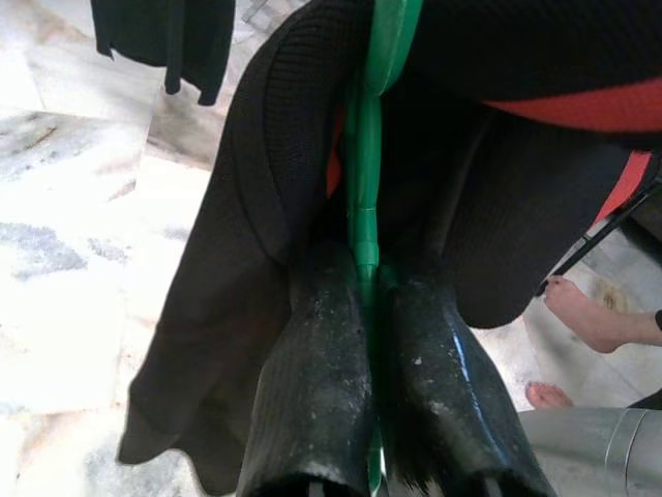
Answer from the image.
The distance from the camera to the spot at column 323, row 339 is 60mm.
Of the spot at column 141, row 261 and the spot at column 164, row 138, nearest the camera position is the spot at column 141, row 261.
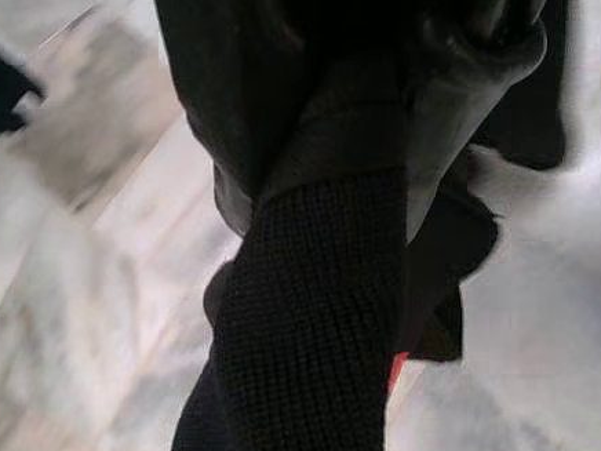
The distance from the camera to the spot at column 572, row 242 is 667mm.
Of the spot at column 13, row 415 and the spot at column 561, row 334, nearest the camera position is the spot at column 561, row 334.
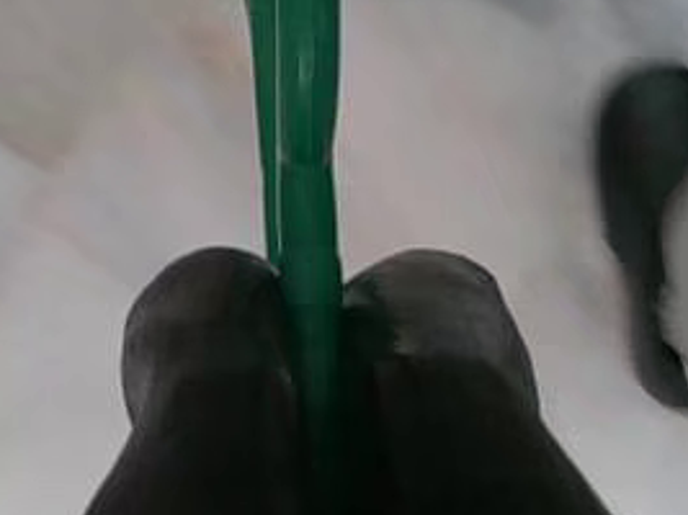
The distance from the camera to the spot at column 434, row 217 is 605mm.
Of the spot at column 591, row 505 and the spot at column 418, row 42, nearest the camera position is the spot at column 591, row 505.
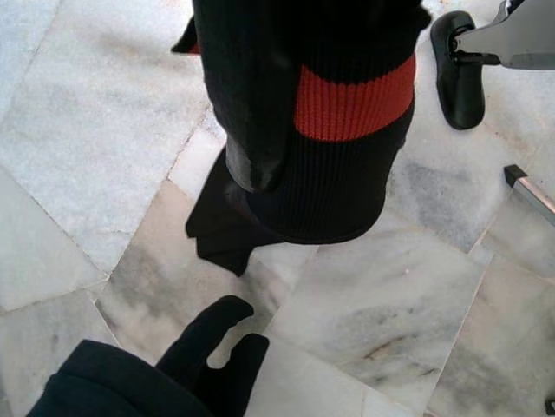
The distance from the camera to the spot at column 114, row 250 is 662mm.
